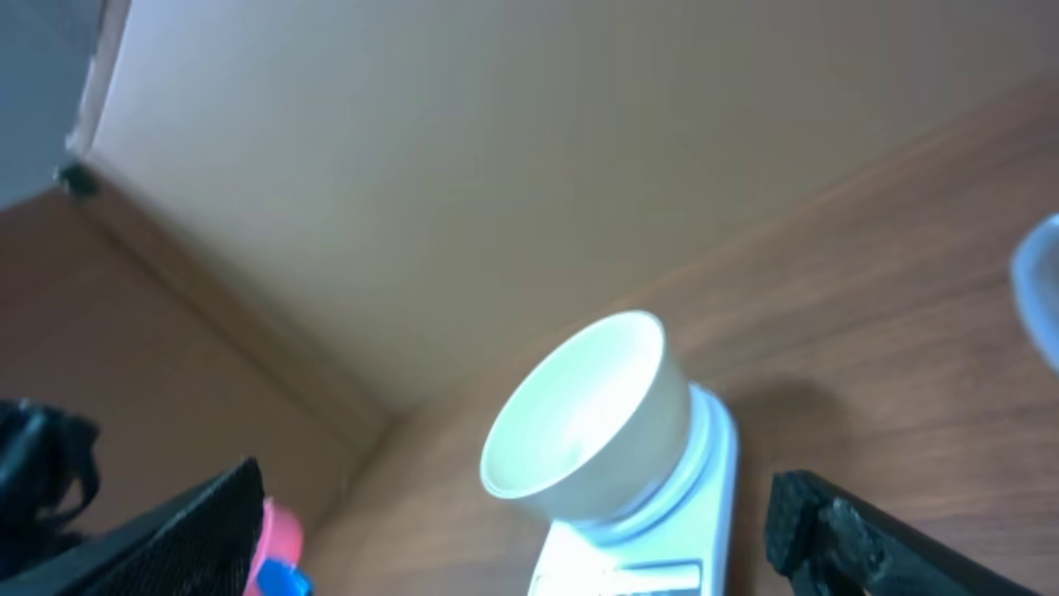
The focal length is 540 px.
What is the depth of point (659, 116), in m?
0.571
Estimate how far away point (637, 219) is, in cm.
65.6
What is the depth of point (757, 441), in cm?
36.8
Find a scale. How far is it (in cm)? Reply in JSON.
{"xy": [652, 553], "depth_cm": 32.9}
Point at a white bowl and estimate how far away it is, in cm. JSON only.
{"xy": [593, 452], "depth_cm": 30.6}
